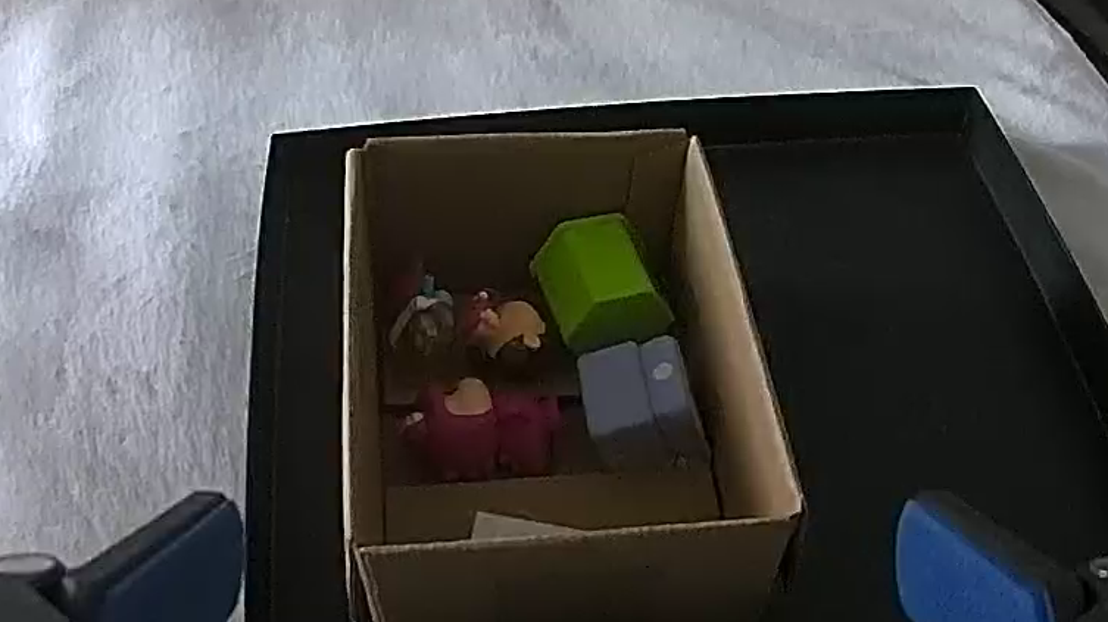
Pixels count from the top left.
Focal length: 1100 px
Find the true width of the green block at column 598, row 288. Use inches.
Maybe 1.8 in.
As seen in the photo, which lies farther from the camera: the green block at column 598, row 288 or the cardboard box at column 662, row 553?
The green block is further.
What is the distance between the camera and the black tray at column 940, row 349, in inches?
That's 21.1 in.
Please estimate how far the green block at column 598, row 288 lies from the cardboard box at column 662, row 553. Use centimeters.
I'd say 15.0 cm.
